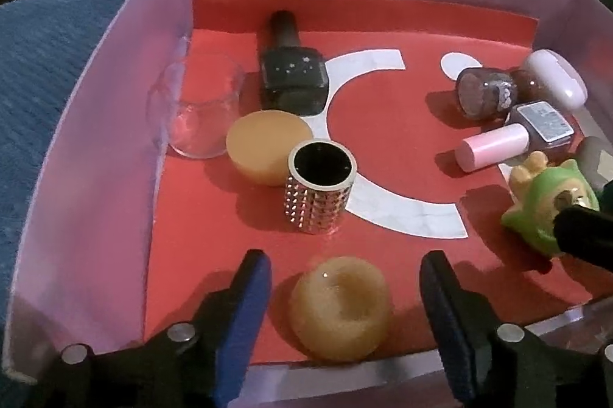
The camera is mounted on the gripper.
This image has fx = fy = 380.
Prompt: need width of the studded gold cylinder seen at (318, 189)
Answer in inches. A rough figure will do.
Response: 1

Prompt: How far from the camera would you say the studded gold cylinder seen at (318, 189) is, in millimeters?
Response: 129

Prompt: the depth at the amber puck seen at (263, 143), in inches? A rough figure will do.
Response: 6

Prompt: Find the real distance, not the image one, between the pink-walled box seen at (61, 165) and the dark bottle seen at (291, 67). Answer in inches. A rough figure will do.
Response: 5

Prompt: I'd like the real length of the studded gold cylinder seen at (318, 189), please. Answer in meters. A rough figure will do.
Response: 0.04

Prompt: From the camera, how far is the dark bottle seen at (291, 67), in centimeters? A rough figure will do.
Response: 18

